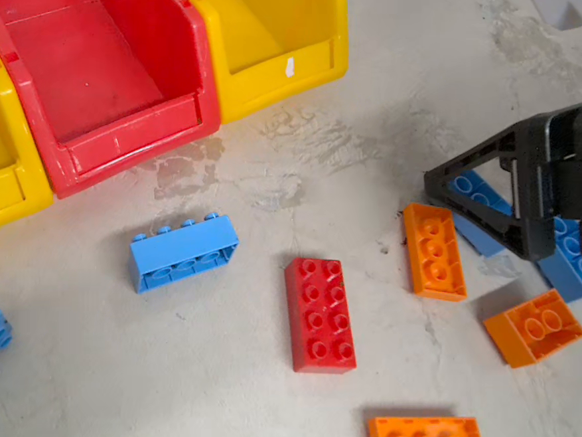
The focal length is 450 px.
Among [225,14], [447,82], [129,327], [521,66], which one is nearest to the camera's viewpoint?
[129,327]

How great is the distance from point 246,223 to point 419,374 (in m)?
0.142

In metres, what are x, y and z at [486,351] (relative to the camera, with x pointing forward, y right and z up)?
(0.329, 0.123, -0.083)

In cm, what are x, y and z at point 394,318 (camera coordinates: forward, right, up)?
(31.6, 6.4, -6.2)

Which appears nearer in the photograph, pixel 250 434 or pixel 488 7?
pixel 250 434

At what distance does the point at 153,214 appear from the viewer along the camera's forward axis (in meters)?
0.287

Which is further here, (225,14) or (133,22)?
(225,14)

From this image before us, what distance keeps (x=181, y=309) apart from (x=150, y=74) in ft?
0.572

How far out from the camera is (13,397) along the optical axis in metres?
0.211

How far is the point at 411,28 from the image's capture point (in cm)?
46.3

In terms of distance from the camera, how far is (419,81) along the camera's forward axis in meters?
0.431

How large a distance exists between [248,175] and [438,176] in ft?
0.441

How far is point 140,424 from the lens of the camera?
23.0 centimetres

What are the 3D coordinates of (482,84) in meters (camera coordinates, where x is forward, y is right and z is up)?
(0.457, 0.164, 0.113)

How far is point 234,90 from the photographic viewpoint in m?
0.300

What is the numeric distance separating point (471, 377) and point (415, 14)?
12.63 inches

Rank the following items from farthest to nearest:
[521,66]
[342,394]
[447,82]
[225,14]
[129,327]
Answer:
[521,66] > [447,82] > [225,14] > [342,394] > [129,327]

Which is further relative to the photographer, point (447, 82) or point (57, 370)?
point (447, 82)

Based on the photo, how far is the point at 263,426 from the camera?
10.02 inches

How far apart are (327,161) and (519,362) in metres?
0.174

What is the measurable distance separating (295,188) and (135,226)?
120 millimetres

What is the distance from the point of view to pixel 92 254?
26.0 centimetres

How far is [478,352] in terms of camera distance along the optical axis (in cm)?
32.7
